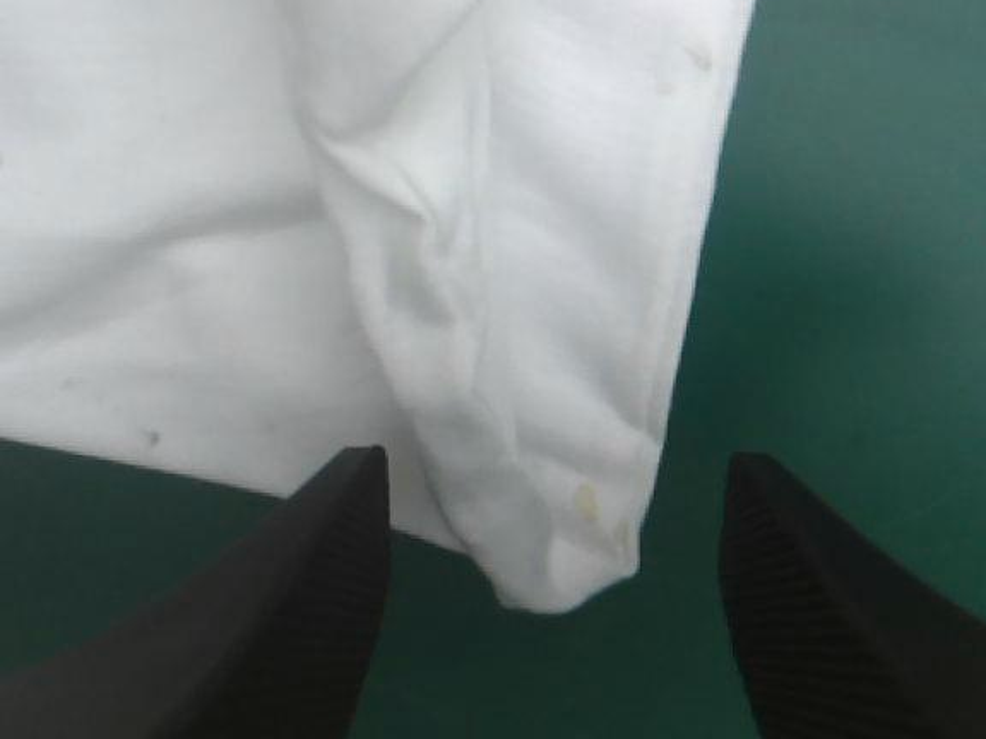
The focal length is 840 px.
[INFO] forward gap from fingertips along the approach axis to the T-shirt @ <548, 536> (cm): 1.2
